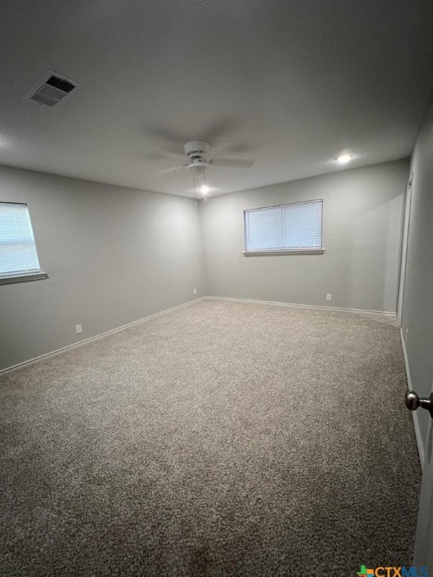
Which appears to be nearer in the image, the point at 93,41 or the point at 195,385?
the point at 93,41

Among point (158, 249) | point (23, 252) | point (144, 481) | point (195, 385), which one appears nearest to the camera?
point (144, 481)

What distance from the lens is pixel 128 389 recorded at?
7.58ft

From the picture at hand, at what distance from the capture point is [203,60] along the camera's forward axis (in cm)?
135

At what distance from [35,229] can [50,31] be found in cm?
246

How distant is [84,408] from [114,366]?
72cm

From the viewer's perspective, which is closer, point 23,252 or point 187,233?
point 23,252

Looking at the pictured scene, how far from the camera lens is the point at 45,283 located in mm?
3109

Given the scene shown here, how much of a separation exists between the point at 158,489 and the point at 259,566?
618 mm

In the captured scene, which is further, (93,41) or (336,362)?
(336,362)

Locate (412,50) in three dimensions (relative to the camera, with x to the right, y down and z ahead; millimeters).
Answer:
(1096, -1333, 1351)

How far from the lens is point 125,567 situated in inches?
39.8

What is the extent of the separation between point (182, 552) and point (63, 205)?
374 centimetres

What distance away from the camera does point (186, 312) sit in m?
4.77

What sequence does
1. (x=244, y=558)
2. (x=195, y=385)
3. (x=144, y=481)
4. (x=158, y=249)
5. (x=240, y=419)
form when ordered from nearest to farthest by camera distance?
(x=244, y=558) < (x=144, y=481) < (x=240, y=419) < (x=195, y=385) < (x=158, y=249)

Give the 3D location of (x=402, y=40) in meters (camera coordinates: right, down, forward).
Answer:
(0.99, -1.32, 1.28)

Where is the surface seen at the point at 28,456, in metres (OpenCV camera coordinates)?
(-1.30, 1.16, 1.61)

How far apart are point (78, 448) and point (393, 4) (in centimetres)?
303

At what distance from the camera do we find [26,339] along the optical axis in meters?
2.96

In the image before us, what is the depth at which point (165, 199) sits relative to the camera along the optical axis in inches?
184

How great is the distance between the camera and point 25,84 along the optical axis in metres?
1.42

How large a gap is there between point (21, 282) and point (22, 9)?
2719 millimetres

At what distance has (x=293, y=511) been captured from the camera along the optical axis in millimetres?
1183
